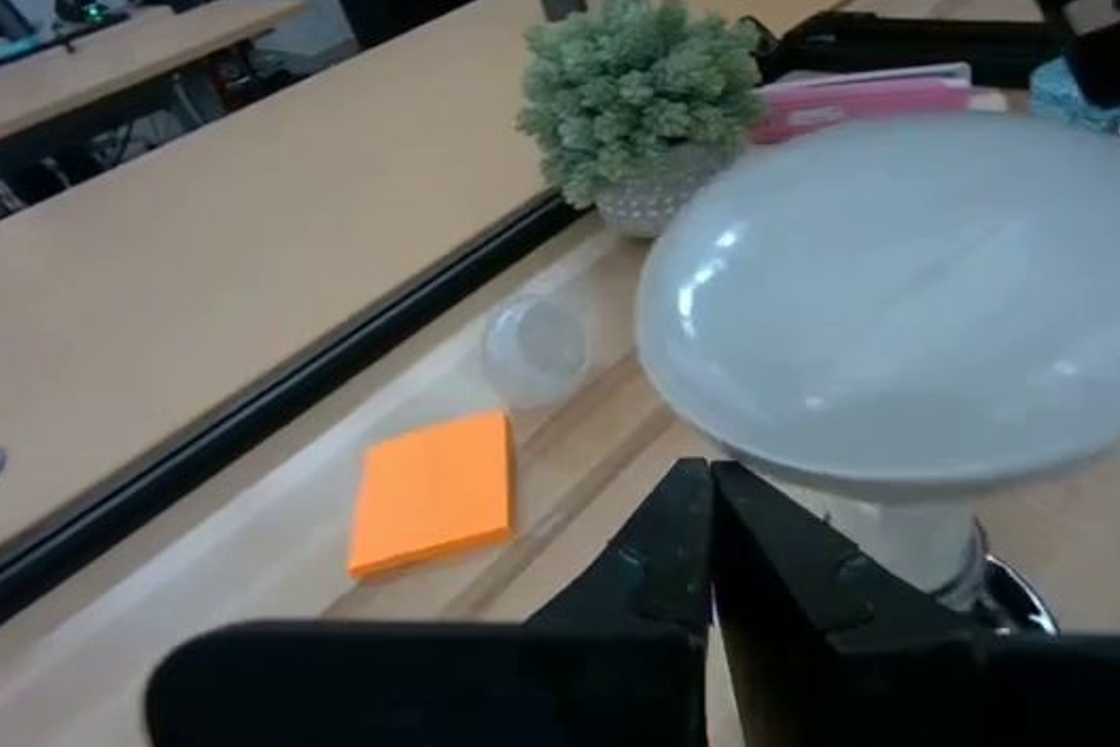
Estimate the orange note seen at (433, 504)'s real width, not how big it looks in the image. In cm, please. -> about 7.6cm
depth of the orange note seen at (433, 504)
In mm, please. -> about 318mm
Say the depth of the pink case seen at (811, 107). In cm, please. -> about 47.2cm
